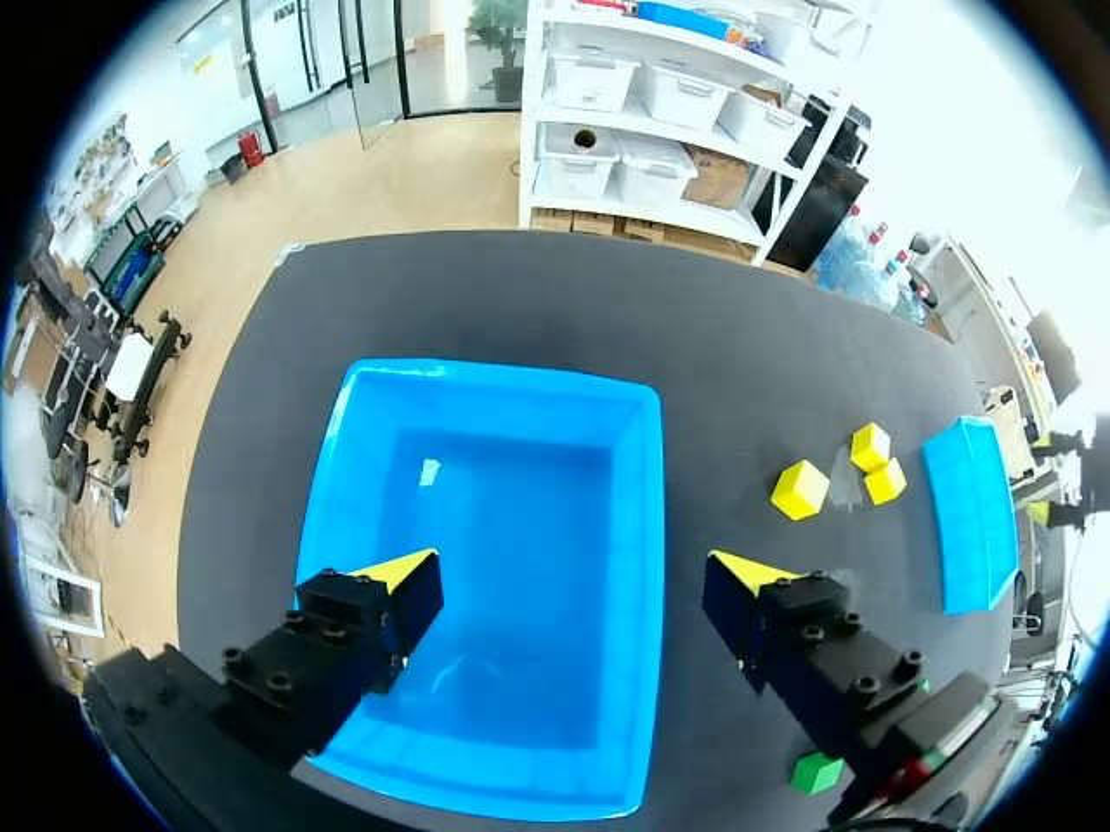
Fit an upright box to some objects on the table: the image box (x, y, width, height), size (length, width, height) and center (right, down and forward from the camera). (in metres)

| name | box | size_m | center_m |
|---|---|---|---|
| yellow cube | [770, 459, 59, 61] | [0.037, 0.034, 0.027] | [0.184, 0.057, 0.228] |

